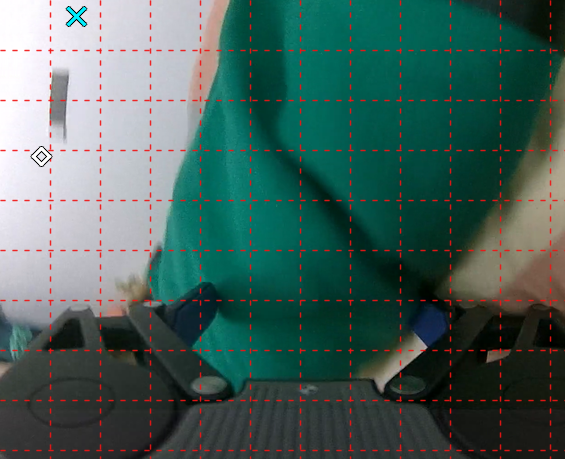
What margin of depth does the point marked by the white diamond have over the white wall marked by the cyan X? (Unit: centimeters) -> About 34 centimetres
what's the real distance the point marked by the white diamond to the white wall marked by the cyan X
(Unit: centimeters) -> About 75 centimetres
